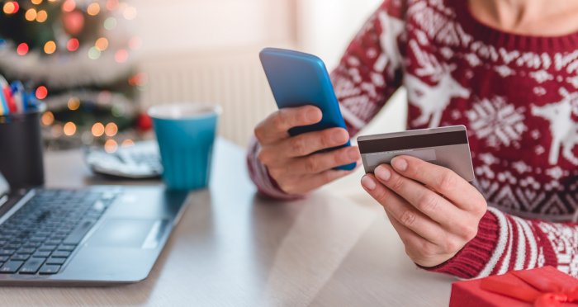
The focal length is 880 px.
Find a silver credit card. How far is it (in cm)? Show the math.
Position in the image: (420, 148)
Opposite edges: (357, 144), (469, 150)
Apparent size = √((469 − 357)² + (150 − 144)²) = 112 px
True size ≈ 9.0 cm
Depth = focal length × true size / apparent size = 880 × 9.0 / 112 = 70.7 cm
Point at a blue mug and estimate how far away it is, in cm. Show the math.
Position in the image: (186, 143)
Opposite edges: (184, 103), (187, 189)
Apparent size = √((187 − 184)² + (189 − 103)²) = 86 px
True size ≈ 9.6 cm
Depth = focal length × true size / apparent size = 880 × 9.6 / 86 = 98.2 cm
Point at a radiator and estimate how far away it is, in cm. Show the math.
Position in the image: (213, 87)
Opposite edges: (140, 68), (274, 102)
Apparent size = √((274 − 140)² + (102 − 68)²) = 138 px
True size ≈ 33.8 cm
Depth = focal length × true size / apparent size = 880 × 33.8 / 138 = 215.5 cm
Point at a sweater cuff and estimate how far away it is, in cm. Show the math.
Position in the image: (472, 251)
Opposite edges: (451, 274), (498, 224)
Apparent size = √((498 − 451)² + (274 − 224)²) = 69 px
True size ≈ 5.9 cm
Depth = focal length × true size / apparent size = 880 × 5.9 / 69 = 75.2 cm
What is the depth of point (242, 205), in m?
0.95
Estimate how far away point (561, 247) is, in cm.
78.2
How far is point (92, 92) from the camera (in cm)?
191.4
